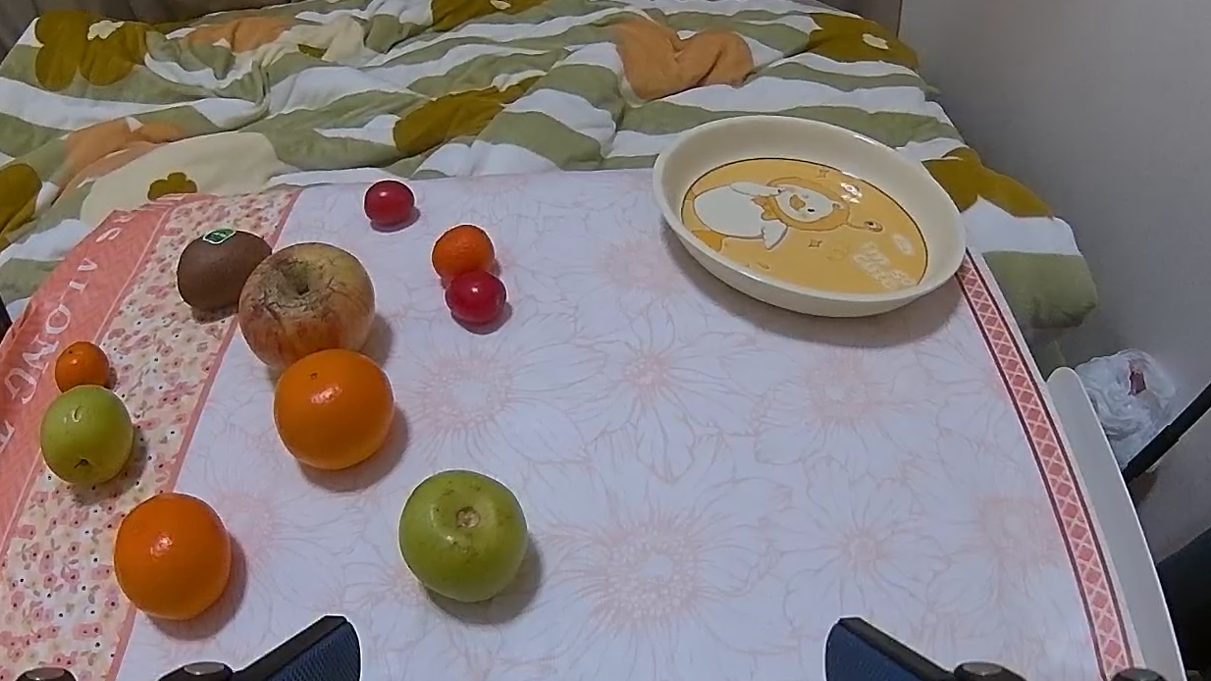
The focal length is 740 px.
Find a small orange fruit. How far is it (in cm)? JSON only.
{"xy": [465, 247], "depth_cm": 39.9}
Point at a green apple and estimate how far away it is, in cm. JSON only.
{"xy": [459, 531], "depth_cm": 27.4}
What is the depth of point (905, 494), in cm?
32.9
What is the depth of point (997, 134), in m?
0.988
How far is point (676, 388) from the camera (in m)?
0.371
